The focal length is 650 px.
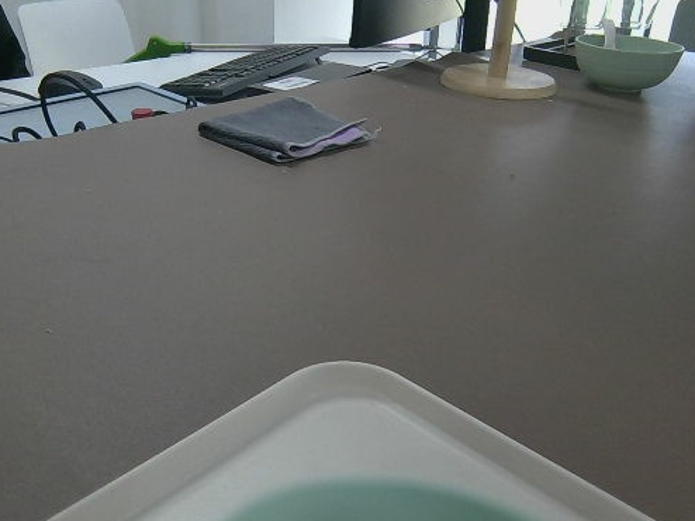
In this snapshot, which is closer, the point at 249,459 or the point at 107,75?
the point at 249,459

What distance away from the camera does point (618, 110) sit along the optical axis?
76.8 centimetres

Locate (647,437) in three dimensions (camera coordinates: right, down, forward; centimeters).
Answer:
(13.0, 7.6, 28.5)

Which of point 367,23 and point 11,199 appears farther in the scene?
point 367,23

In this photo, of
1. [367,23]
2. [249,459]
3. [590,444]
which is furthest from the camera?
[367,23]

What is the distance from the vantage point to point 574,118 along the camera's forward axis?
2.393ft

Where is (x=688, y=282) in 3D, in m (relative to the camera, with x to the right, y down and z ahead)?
(0.212, 0.013, 0.408)

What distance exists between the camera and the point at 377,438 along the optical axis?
0.894ft

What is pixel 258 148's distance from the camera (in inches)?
22.82

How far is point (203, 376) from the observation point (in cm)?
30.8

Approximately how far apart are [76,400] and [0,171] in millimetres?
315

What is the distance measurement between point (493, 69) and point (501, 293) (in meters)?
0.538

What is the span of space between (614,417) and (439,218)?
215mm

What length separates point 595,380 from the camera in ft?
1.042

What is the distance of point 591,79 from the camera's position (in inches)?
33.67

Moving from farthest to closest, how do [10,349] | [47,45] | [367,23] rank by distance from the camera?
[47,45] → [367,23] → [10,349]

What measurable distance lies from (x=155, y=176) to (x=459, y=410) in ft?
1.109

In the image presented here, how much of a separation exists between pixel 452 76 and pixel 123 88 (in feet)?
1.765

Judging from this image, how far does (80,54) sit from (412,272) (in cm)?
185.3

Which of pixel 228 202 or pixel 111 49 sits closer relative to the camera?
pixel 228 202

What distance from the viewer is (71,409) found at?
285mm

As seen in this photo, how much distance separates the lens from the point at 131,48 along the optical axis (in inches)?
81.71

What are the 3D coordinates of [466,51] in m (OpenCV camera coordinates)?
(0.198, -0.348, 1.084)
